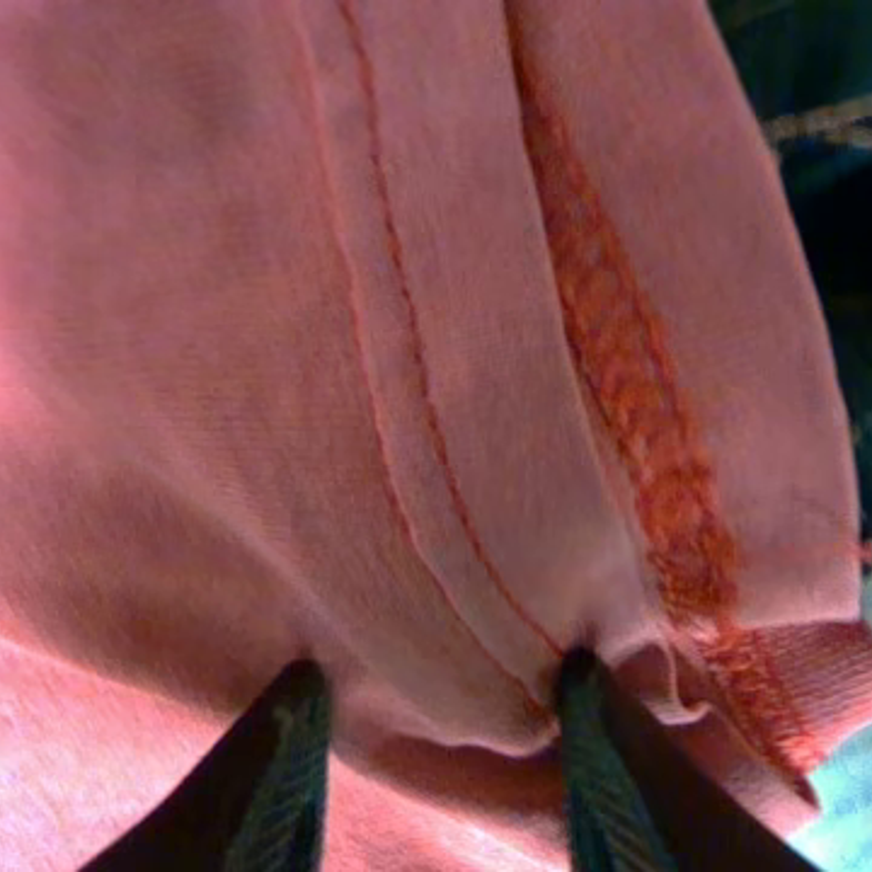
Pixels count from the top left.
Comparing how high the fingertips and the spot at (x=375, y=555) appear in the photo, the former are lower.
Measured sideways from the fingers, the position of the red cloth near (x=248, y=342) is 2.0 cm left.
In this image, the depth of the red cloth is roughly 8.3 cm.
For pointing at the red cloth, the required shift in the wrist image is up.
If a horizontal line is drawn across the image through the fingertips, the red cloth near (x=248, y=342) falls above it.
